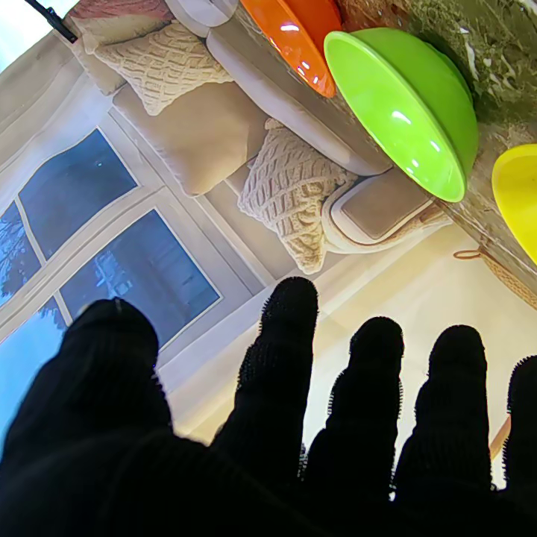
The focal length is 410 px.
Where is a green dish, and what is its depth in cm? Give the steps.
Position in the image: (401, 84)
Edges: (355, 32), (471, 170)
Apparent span = sqrt((471 - 355)**2 + (170 - 32)**2) = 180 px
Real span ~ 11.3 cm
Distance from the camera = focal length * real span / apparent span = 410 * 11.3 / 180 = 25.7 cm
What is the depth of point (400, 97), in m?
0.310
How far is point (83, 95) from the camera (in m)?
0.830
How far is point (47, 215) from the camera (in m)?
0.753
